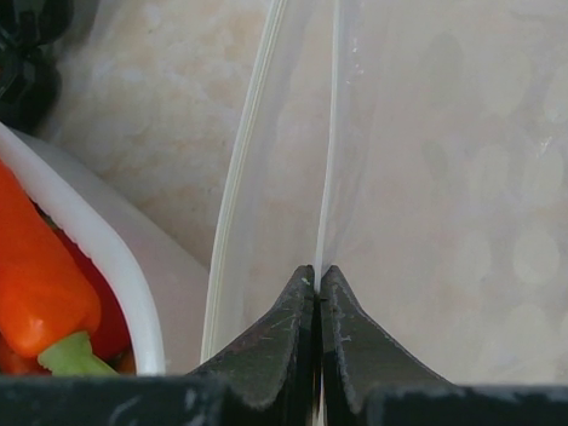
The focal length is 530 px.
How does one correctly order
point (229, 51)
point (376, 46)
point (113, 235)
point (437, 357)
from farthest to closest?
point (229, 51), point (376, 46), point (437, 357), point (113, 235)

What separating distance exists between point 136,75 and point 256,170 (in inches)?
5.80

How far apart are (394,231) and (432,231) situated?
26 mm

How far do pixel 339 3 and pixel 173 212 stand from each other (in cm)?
20.5

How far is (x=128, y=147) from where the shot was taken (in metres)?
0.45

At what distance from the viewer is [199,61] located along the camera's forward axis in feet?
1.41

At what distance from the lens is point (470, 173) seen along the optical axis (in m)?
0.33

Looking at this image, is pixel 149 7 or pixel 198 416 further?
pixel 149 7

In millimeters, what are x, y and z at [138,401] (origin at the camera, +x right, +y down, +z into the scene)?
(-9, 12, 34)

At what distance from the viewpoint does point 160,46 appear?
44.7cm

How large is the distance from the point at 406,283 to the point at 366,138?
0.10 m

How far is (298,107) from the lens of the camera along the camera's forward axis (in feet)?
1.27

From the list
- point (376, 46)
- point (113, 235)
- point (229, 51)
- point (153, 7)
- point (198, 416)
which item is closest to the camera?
point (198, 416)

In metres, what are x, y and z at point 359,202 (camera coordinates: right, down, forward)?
(0.052, -0.007, 0.360)

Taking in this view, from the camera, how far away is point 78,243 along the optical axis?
26.0cm

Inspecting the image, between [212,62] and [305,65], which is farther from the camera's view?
[212,62]

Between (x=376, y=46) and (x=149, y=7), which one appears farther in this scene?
(x=149, y=7)

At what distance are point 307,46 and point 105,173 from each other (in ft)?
0.65

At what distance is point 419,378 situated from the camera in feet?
0.24

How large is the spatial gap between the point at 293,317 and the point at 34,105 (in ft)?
1.44

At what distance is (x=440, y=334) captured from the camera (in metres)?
0.33

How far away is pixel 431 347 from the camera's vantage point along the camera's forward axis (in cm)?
32.7

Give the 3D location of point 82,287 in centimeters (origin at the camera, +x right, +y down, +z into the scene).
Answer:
(-9.2, 3.4, 25.1)
